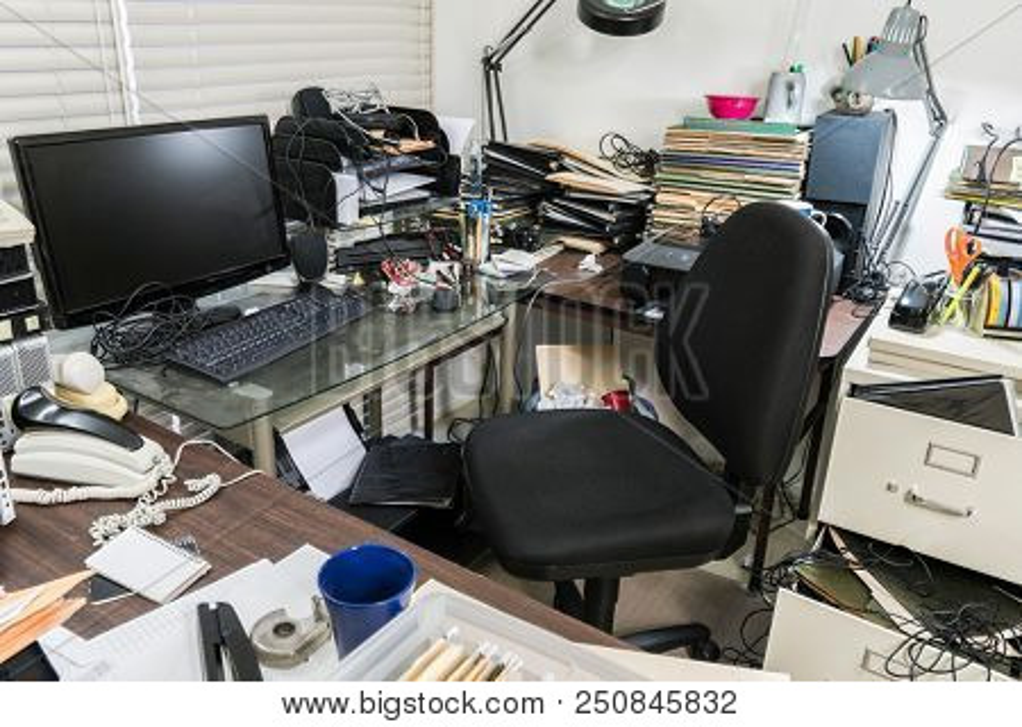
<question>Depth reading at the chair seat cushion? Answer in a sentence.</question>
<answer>The depth is 1.86 meters.</answer>
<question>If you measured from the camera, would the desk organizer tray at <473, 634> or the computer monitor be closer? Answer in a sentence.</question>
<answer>The desk organizer tray is nearer.</answer>
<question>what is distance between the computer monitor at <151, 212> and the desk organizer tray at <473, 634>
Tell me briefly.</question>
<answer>About 1.13 meters.</answer>
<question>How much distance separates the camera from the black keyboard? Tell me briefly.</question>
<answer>Depth: 1.98 meters.</answer>
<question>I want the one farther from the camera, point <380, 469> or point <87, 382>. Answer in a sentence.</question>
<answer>I'd go with point <380, 469>.</answer>
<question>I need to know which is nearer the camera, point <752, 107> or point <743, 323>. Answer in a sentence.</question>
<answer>The closer one is point <743, 323>.</answer>
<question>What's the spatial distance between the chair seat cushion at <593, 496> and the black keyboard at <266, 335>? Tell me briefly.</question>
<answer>Looks like 0.66 meters.</answer>
